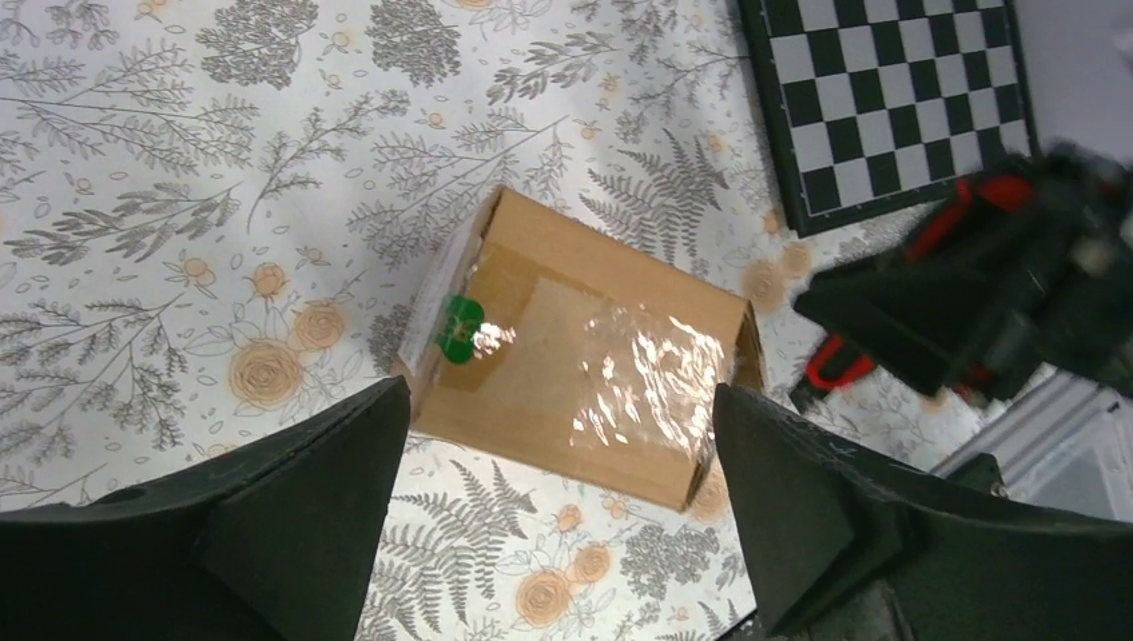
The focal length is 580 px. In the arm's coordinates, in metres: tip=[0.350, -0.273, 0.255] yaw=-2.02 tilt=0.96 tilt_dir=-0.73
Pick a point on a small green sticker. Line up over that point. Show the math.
Small green sticker: at (465, 310)
Spot straight below the gripper: (500, 384)
Gap right in the image ≈ -0.013 m
Gap up in the image ≈ 0.026 m
Image right, in the arm's axes = (cos(yaw), sin(yaw)) = (cos(-2.02), sin(-2.02)) = (-0.434, -0.901)
Image up, in the arm's axes = (-sin(yaw), cos(yaw)) = (0.901, -0.434)
Move = gap right × image right + gap up × image up = -0.013 × (-0.434, -0.901) + 0.026 × (0.901, -0.434) = (0.029, 0.000) m
New position = tip + move = (0.350, -0.273) + (0.029, 0.000) = (0.379, -0.273) m
Distance to move = √(0.029² + 0.000²) = 0.029 m
Lined up to begin with (within 0.02 m)? 0.029 ≥ 0.02, so no
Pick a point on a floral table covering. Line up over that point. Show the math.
Floral table covering: at (257, 146)
Spot straight below the gripper: (500, 384)
Gap right in the image ≈ -0.103 m
Gap up in the image ≈ 0.133 m
Image right, in the arm's axes = (cos(yaw), sin(yaw)) = (cos(-2.02), sin(-2.02)) = (-0.434, -0.901)
Image up, in the arm's axes = (-sin(yaw), cos(yaw)) = (0.901, -0.434)
Move = gap right × image right + gap up × image up = -0.103 × (-0.434, -0.901) + 0.133 × (0.901, -0.434) = (0.165, 0.035) m
New position = tip + move = (0.350, -0.273) + (0.165, 0.035) = (0.515, -0.238) m
Distance to move = √(0.165² + 0.035²) = 0.169 m
Lined up to begin with (within 0.02 m)? 0.169 ≥ 0.02, so no
